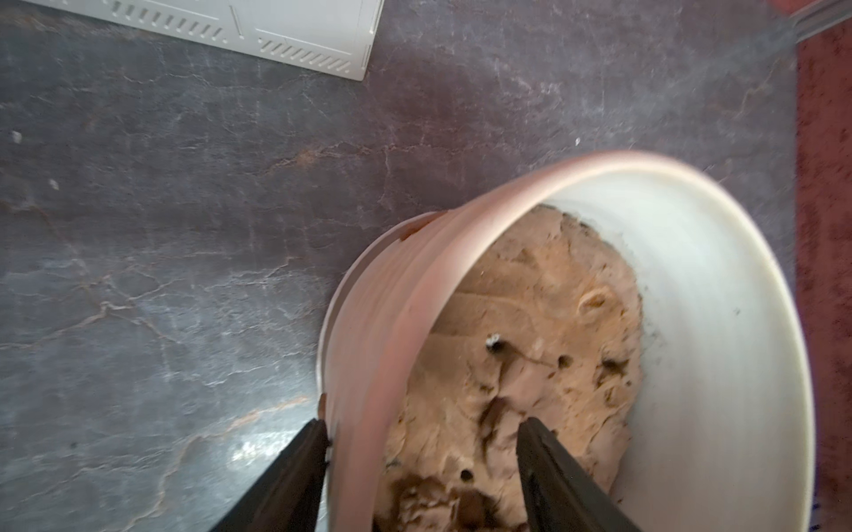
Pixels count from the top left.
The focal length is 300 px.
how far forward must the claw go to be level with the white slotted file rack at (312, 34)
Round it. Say it as you would aloud. Answer: seven inches
What lateral and vertical jog brings the TCP onto the line toward the white slotted file rack at (312, 34)? Round it. Say it as you would aloud. Answer: left three inches; up five inches
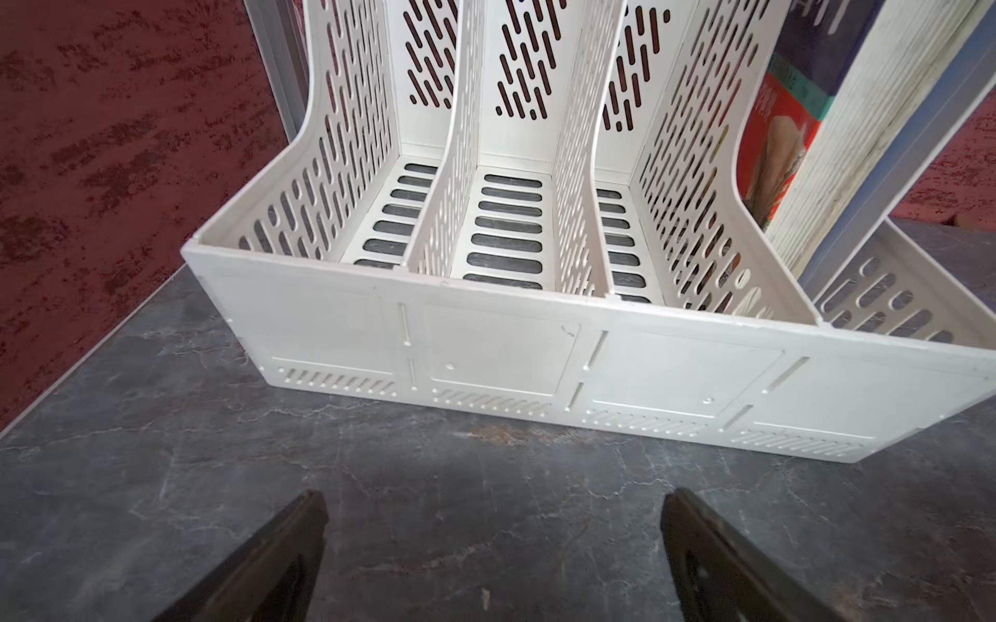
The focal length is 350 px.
how far forward must the claw go to be level with the white slotted file rack at (516, 141)
Round it. Say it as you would aloud. Answer: twelve inches
What lateral and vertical jog brings the TCP onto the line toward the white slotted file rack at (516, 141)? Round it. Say it as you would aloud. Answer: right one inch; up three inches
